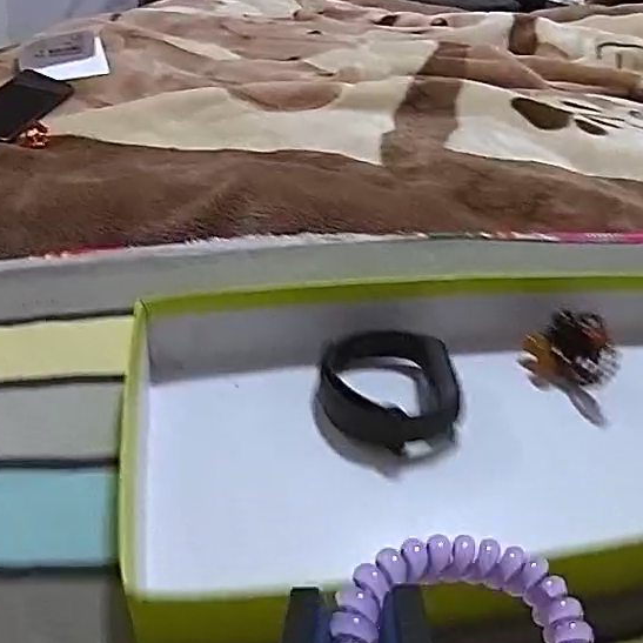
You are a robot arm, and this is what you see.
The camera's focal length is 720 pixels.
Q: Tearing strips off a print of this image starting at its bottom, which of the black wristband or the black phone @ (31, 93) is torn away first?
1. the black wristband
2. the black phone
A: 1
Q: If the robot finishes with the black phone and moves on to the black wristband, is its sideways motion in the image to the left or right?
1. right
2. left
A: 1
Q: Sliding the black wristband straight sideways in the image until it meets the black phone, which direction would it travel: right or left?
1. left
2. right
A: 1
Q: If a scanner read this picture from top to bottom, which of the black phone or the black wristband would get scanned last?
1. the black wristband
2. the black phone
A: 1
